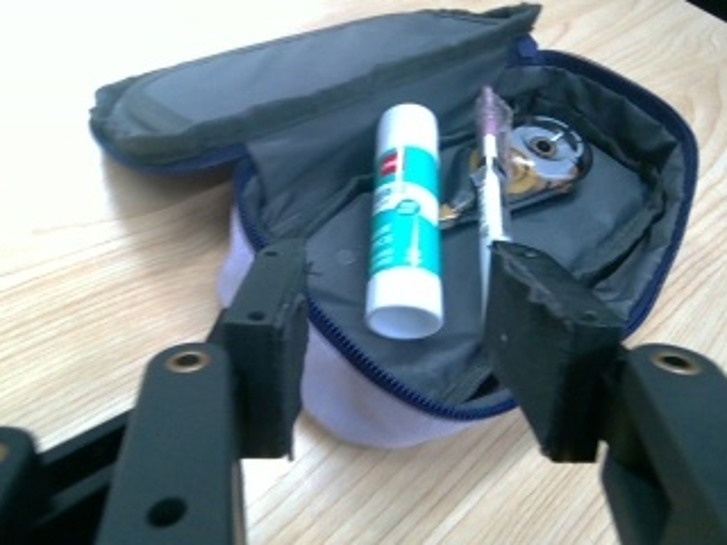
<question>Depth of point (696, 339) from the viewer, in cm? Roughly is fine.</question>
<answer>21 centimetres</answer>
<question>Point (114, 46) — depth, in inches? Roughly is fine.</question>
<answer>10 inches</answer>
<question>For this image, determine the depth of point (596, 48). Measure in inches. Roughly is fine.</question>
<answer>14 inches</answer>
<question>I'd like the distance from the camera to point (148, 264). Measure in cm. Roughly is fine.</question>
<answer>18 centimetres</answer>
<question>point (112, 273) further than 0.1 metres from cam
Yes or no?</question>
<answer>Yes</answer>
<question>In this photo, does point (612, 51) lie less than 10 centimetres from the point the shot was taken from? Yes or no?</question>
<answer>No</answer>
